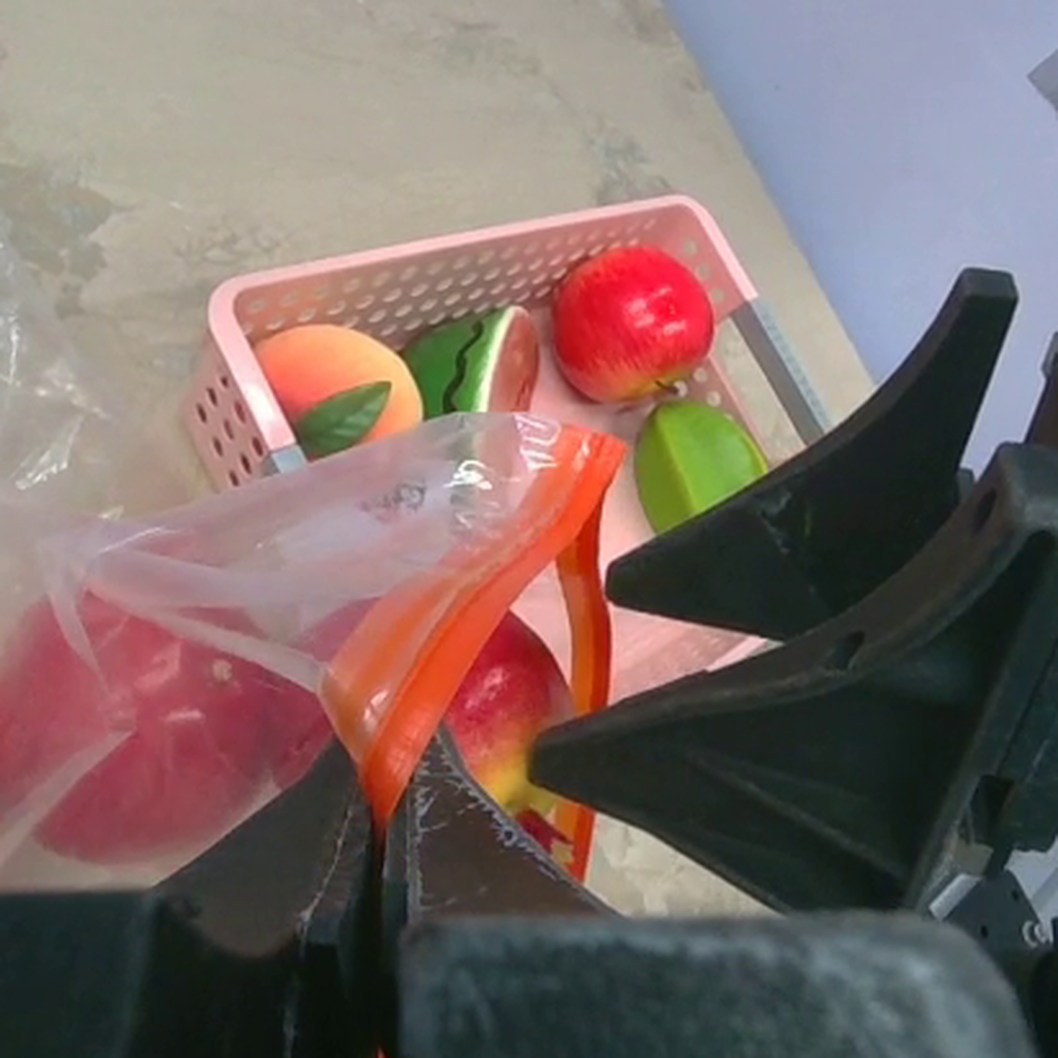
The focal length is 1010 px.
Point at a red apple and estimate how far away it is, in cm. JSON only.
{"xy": [629, 310], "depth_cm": 48.2}
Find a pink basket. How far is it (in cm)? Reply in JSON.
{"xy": [389, 292], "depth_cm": 41.4}
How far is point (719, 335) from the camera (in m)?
0.534
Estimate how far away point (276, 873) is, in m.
0.081
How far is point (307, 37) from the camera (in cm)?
53.6
